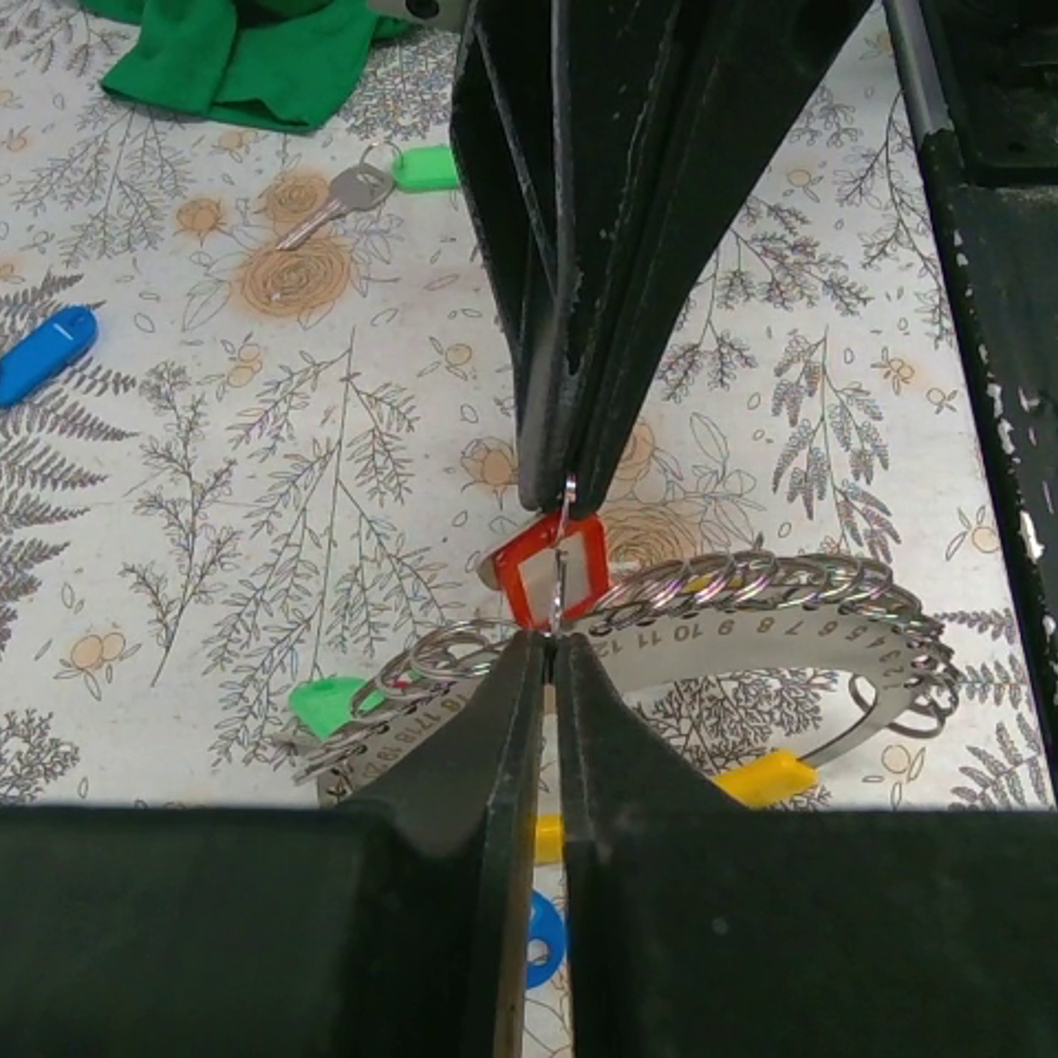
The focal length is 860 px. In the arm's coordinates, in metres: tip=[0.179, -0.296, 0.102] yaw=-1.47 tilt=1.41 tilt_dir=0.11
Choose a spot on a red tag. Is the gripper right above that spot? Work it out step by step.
Red tag: at (525, 567)
Spot straight below the gripper: (577, 782)
Offset right in the image ≈ -0.003 m
Offset up in the image ≈ 0.011 m
Image right, in the arm's axes = (cos(yaw), sin(yaw)) = (cos(-1.47), sin(-1.47)) = (0.101, -0.995)
Image up, in the arm's axes = (-sin(yaw), cos(yaw)) = (0.995, 0.101)
Move = offset right * image right + offset up * image up = -0.003 * (0.101, -0.995) + 0.011 * (0.995, 0.101) = (0.011, 0.004) m
Goal = tip + move = (0.179, -0.296) + (0.011, 0.004) = (0.190, -0.292) m
Distance to move = sqrt(0.011^2 + 0.004^2) = 0.012 m
Lined up (within 0.02 m)? 0.012 < 0.02, so yes
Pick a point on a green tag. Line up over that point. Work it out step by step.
Green tag: at (422, 166)
Spot straight below the gripper: (577, 782)
Offset right in the image ≈ -0.058 m
Offset up in the image ≈ 0.235 m
Image right, in the arm's axes = (cos(yaw), sin(yaw)) = (cos(-1.47), sin(-1.47)) = (0.101, -0.995)
Image up, in the arm's axes = (-sin(yaw), cos(yaw)) = (0.995, 0.101)
Move = offset right * image right + offset up * image up = -0.058 * (0.101, -0.995) + 0.235 * (0.995, 0.101) = (0.228, 0.081) m
Goal = tip + move = (0.179, -0.296) + (0.228, 0.081) = (0.407, -0.215) m
Distance to move = sqrt(0.228^2 + 0.081^2) = 0.242 m
Lined up before moving (within 0.02 m)? 0.242 >= 0.02, so no
